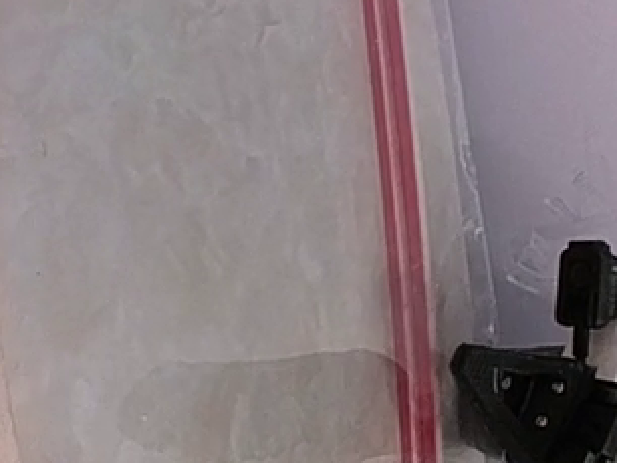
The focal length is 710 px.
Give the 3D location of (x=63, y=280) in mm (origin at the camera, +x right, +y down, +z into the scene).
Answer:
(-63, 13, 177)

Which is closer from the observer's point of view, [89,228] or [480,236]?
[89,228]

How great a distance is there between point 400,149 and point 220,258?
21.0 cm

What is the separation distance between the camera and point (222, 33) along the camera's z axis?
0.257m

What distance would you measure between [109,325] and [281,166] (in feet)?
0.409

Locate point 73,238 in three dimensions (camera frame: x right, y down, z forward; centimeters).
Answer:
(-6.2, 0.2, 18.1)

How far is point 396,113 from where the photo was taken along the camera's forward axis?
1.412ft

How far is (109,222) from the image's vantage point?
195 mm

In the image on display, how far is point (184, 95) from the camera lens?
0.761 ft

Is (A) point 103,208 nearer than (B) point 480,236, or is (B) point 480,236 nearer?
(A) point 103,208

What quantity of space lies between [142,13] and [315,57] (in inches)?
5.34

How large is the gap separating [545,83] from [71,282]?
0.526 metres

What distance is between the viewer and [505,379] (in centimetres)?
38.3

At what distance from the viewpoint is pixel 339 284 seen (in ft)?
1.130

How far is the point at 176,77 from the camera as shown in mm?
228

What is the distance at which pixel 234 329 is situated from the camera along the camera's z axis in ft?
0.832

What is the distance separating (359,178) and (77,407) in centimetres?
22.9

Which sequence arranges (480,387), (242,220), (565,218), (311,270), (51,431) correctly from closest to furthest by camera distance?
(51,431), (242,220), (311,270), (480,387), (565,218)

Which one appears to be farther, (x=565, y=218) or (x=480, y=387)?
(x=565, y=218)

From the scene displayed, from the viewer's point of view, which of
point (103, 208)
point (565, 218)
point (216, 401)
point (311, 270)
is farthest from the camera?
point (565, 218)

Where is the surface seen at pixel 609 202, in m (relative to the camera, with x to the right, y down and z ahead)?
(0.273, -0.024, 0.606)

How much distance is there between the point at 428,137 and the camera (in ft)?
1.692

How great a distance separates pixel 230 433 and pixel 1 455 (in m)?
0.116
